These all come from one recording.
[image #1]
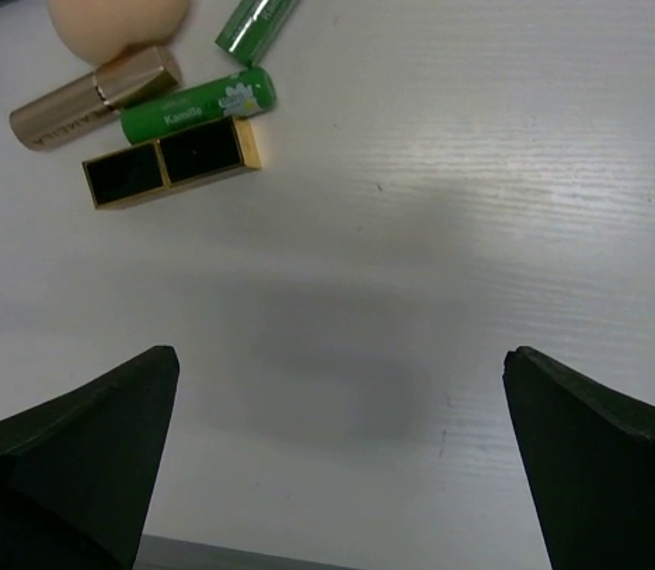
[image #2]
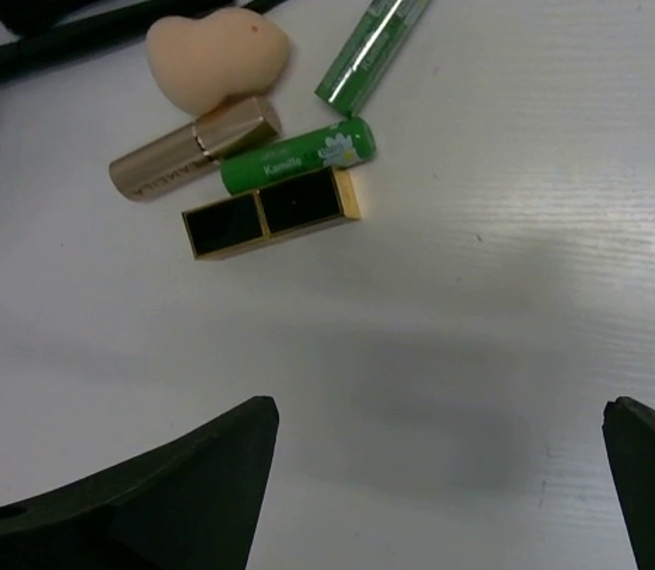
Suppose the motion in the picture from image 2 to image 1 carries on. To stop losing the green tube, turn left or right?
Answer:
left
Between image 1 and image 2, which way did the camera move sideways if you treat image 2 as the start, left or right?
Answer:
right
